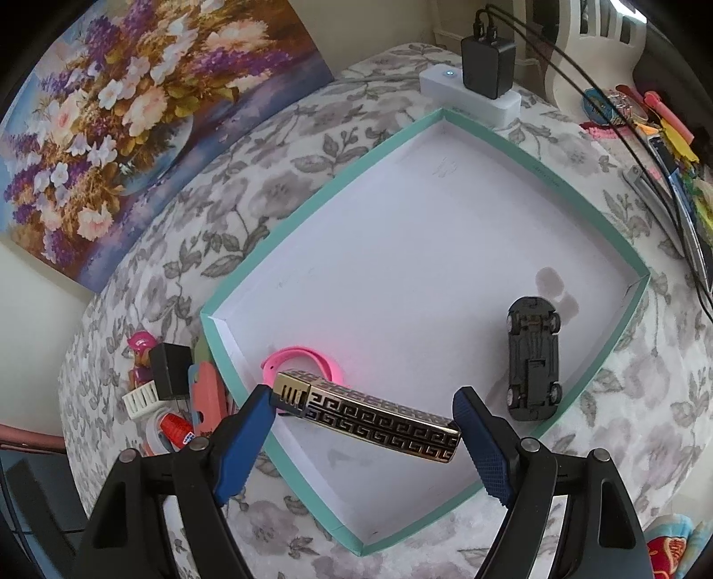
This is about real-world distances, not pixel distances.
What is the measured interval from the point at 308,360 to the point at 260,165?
243 millimetres

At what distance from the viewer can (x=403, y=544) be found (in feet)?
0.490

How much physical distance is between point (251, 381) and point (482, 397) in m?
0.177

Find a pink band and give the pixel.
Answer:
(321,361)

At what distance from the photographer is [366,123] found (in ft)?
0.827

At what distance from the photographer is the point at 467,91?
20.0 cm

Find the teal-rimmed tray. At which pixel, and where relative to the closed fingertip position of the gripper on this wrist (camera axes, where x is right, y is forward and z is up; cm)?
(312, 214), offset (-4.2, 8.5, 11.9)

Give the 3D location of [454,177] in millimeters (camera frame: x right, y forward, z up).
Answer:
(80, 206, 118)

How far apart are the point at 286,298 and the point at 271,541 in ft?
0.742

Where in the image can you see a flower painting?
(112, 125)

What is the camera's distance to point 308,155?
26.2 cm

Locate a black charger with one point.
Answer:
(486,67)

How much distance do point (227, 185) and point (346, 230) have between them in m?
0.198

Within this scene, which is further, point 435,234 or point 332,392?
point 435,234

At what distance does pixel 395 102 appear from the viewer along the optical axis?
0.252 m

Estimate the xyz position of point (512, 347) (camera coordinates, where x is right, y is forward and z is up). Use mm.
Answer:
(89, 144, -20)

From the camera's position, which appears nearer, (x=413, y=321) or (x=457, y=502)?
(x=457, y=502)

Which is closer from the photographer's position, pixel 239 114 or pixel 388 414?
pixel 388 414

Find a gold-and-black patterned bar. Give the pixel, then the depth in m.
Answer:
(379,419), 0.109 m

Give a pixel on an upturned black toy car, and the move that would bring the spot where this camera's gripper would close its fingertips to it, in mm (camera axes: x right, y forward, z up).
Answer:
(533, 361), offset (100, 8, 8)

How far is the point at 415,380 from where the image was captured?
0.586 feet

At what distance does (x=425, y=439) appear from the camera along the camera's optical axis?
0.106 m

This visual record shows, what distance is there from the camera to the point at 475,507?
0.145 m
